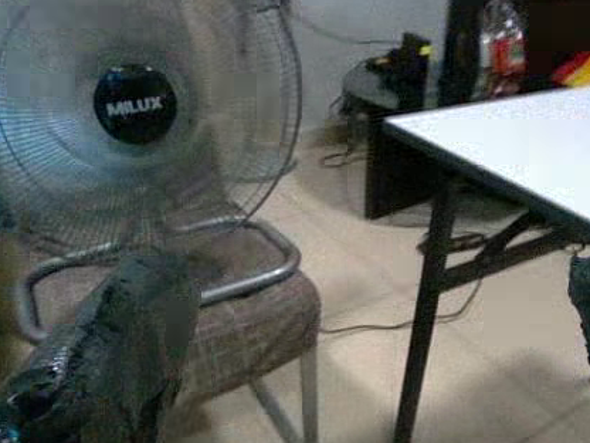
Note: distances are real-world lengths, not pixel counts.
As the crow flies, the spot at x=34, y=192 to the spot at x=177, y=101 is 20 cm.
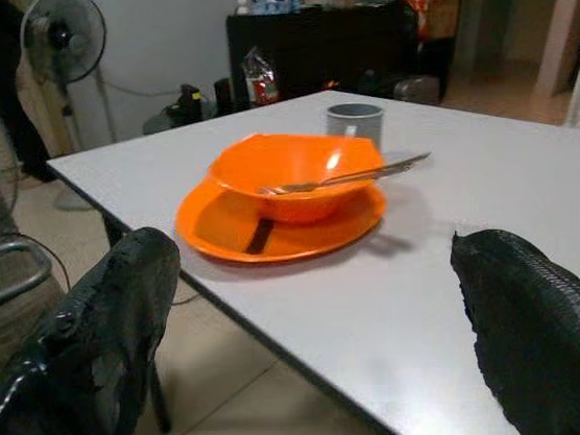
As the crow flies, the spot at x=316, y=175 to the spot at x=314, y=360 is 26 cm.
